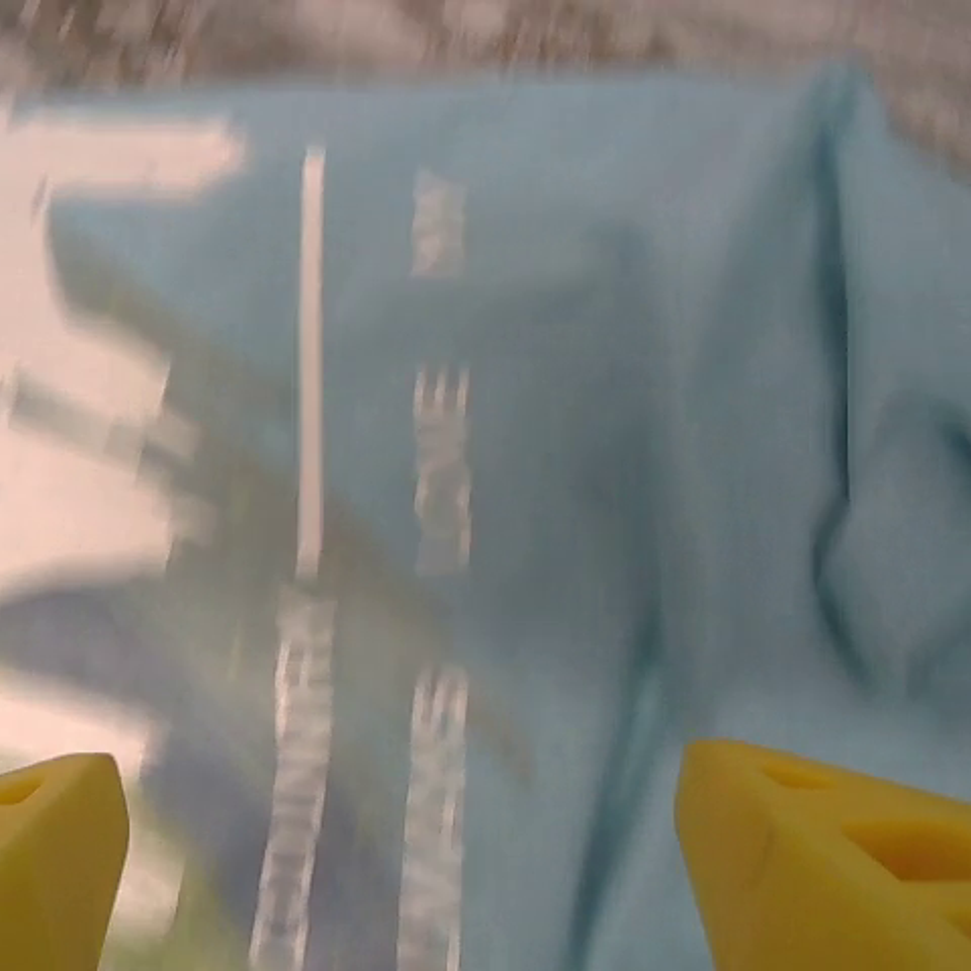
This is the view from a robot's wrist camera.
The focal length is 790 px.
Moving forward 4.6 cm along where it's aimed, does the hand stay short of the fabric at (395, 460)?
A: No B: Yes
B
